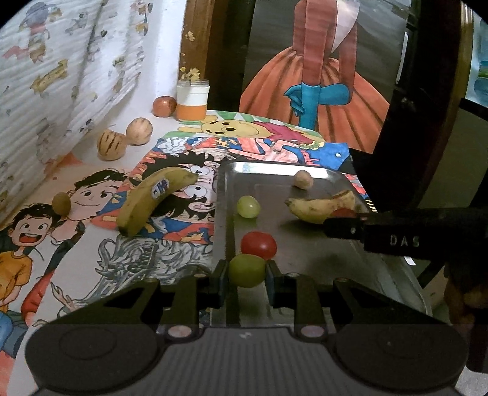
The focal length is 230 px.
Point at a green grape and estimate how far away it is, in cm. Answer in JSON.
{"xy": [248, 206], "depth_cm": 24.5}
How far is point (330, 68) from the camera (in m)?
0.667
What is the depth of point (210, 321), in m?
0.140
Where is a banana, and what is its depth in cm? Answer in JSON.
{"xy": [143, 199], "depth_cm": 20.8}
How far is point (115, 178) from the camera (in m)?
0.285
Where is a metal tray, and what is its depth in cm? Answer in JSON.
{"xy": [305, 252], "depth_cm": 22.3}
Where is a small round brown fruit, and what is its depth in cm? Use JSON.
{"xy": [165, 105], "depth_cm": 51.9}
